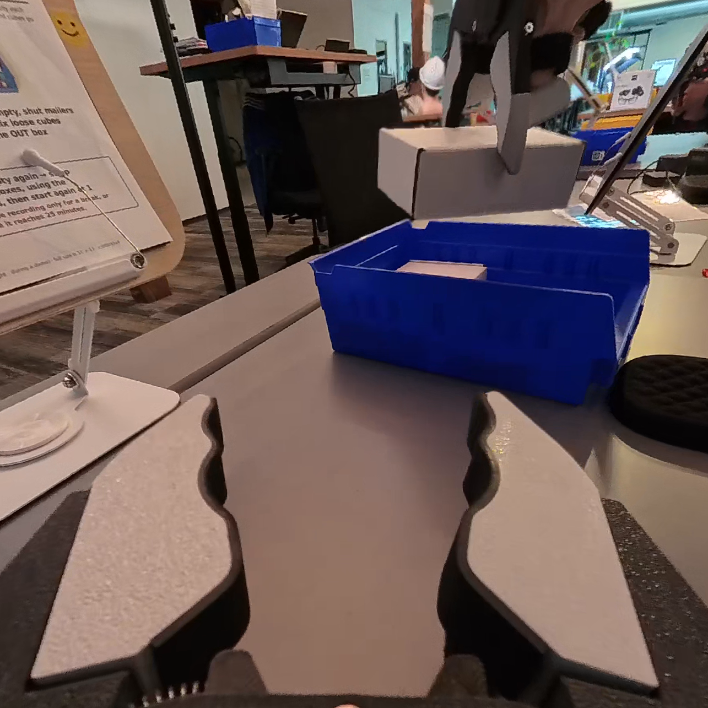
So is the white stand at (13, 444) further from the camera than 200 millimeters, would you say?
yes
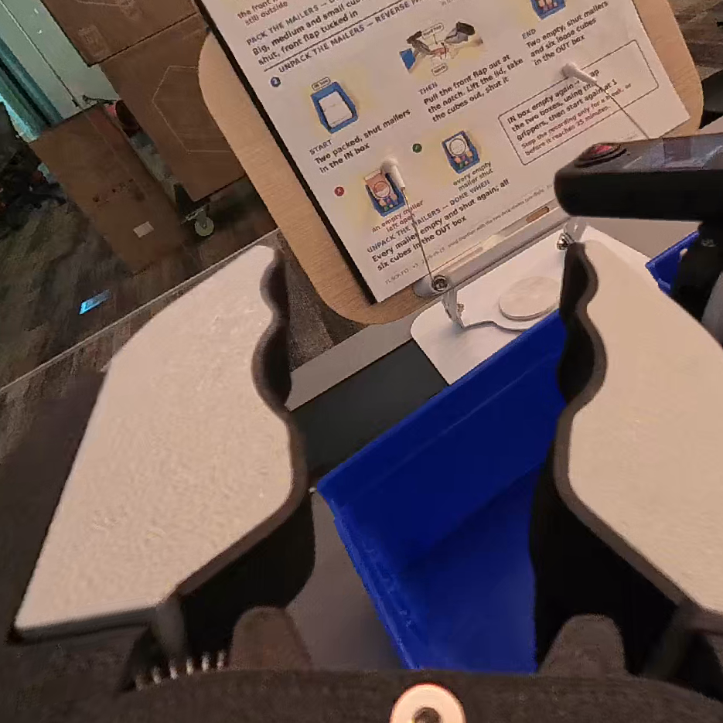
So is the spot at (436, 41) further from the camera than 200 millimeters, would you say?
yes
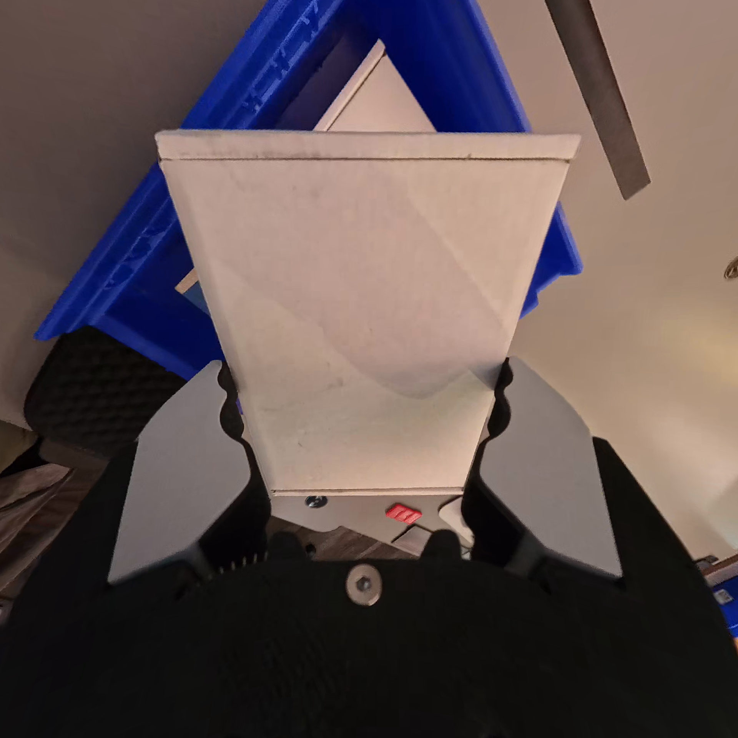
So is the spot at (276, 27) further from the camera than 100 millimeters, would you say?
yes
